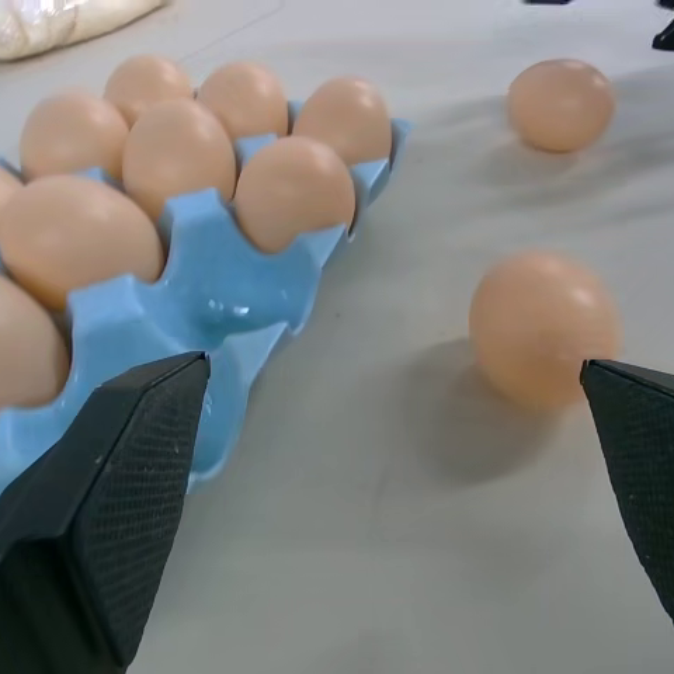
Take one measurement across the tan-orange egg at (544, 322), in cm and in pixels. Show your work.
Actual size: about 4.0 cm
Endpoints: (492, 383), (589, 270)
Apparent size = sqrt((589 - 492)^2 + (383 - 270)^2) = 149 px
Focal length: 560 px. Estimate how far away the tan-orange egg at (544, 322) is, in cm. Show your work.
Distance from the camera = focal length * actual size / apparent size = 560 * 4.0 / 149 = 15.0 cm
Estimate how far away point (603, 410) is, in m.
0.098
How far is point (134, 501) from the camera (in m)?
0.069
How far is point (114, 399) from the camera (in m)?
0.073
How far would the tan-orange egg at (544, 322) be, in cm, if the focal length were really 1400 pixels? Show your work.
Distance from the camera = focal length * actual size / apparent size = 1400 * 4.0 / 149 = 37.6 cm
